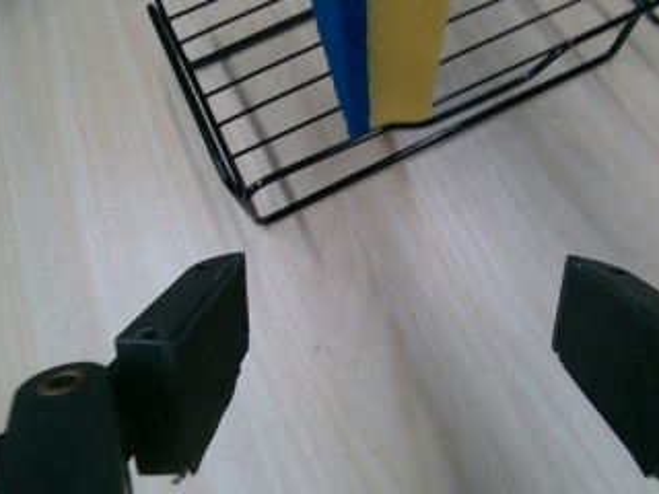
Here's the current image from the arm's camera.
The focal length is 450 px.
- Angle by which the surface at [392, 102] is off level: 88 degrees
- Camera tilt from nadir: 22 degrees
